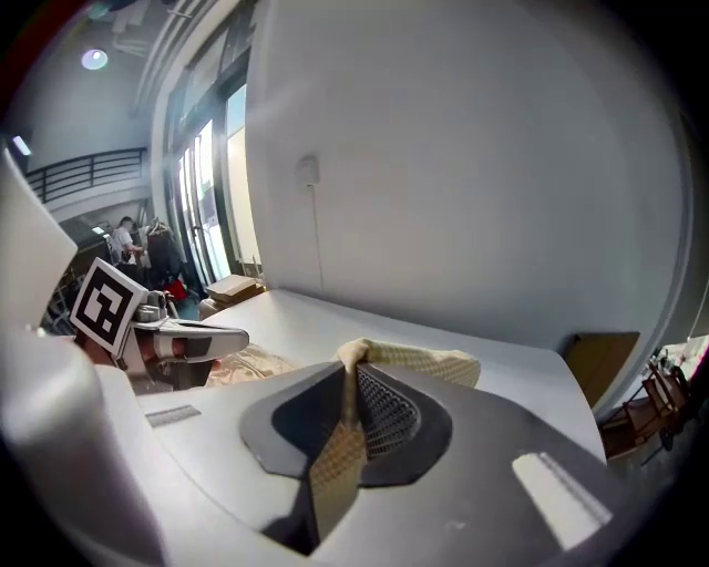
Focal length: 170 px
> Estimate the distance from the camera to point column 424, row 308. Answer in cm. No need to be exact. Just the number.
55
> Is the camera more than 20 cm away from point column 332, row 126? Reply YES or NO.
YES.
> What's the depth to the desk at column 332, row 316 (cm)? No need to be exact. Just the number.
58
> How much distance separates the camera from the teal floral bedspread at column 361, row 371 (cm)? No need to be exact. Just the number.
Not visible.
